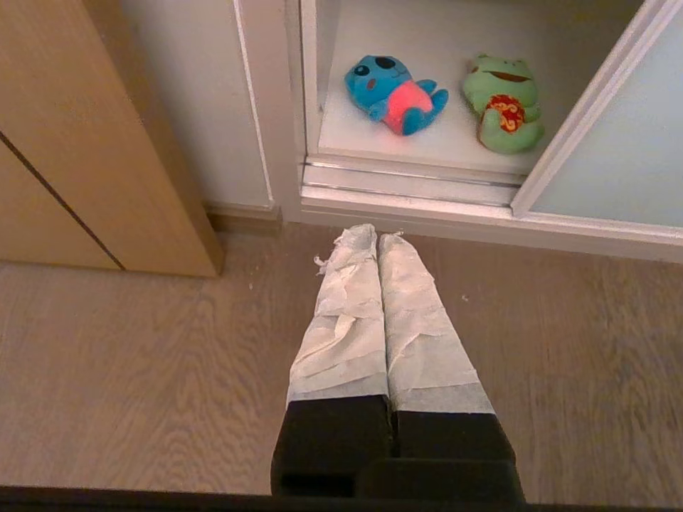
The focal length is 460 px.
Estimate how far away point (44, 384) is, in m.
0.722
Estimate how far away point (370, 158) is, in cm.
82.7
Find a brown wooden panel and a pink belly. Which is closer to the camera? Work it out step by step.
Brown wooden panel: at (15, 134), depth: about 45.7 cm
Pink belly: at (395, 94), depth: about 78.1 cm
Compare the depths: 45.7 < 78.1
Closer to the camera: brown wooden panel
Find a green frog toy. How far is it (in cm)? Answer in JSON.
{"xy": [502, 102], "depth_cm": 78.3}
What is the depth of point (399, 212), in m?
0.803
